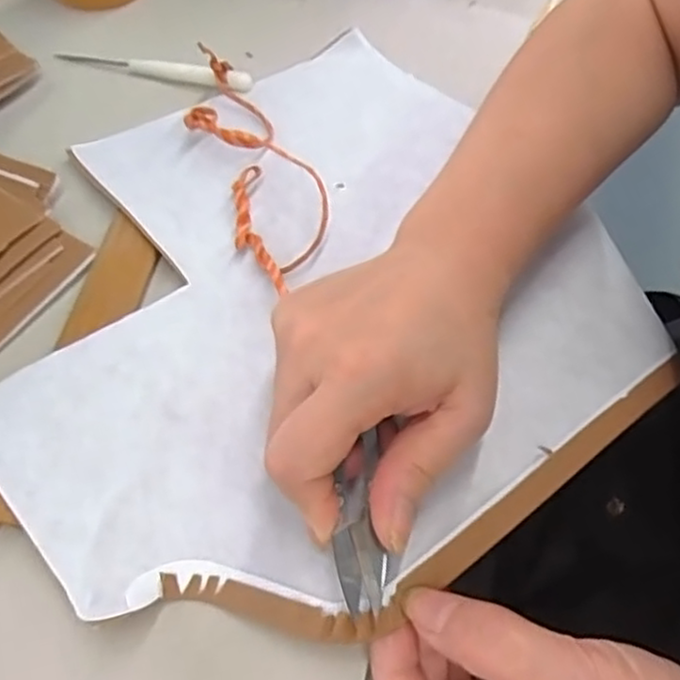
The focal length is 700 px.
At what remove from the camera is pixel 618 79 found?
302 mm

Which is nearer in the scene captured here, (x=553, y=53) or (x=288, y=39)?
(x=553, y=53)

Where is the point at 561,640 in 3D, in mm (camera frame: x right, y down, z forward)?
(65, 88, 204)

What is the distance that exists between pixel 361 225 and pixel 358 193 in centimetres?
2.7

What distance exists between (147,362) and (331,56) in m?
0.255

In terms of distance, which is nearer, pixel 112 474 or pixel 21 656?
pixel 21 656

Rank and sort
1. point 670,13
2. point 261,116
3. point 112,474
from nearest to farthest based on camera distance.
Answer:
1. point 112,474
2. point 670,13
3. point 261,116

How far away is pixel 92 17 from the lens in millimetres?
487

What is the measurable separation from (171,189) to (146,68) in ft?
0.397

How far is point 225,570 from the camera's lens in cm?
24.5

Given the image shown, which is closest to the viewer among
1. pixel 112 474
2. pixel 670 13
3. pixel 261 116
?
pixel 112 474

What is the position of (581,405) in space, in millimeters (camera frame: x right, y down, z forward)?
(96, 26, 275)

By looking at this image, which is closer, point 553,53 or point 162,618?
point 162,618

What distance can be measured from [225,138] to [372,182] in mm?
84

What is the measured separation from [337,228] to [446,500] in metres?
0.158

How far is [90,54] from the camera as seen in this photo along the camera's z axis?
1.483ft

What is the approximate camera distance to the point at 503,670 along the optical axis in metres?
0.198

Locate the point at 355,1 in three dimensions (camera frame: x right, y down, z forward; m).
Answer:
(0.011, -0.244, 0.499)

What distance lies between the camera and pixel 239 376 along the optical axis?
298 mm

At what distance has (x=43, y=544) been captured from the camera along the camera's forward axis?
0.250 meters

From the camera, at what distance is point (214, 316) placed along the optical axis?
318mm

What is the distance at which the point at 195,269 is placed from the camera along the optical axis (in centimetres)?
33.4

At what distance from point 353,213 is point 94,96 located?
7.76 inches
